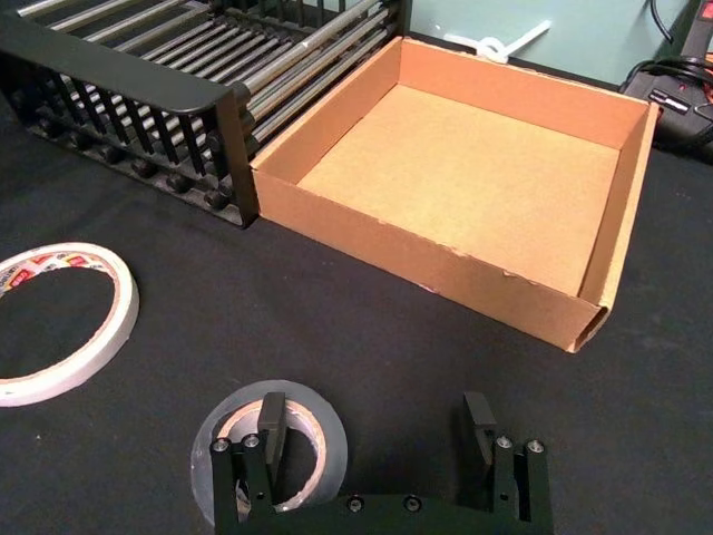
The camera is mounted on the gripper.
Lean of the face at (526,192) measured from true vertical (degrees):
90
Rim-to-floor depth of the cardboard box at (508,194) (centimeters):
3.7
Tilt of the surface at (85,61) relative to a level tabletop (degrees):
2
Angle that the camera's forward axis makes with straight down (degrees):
40
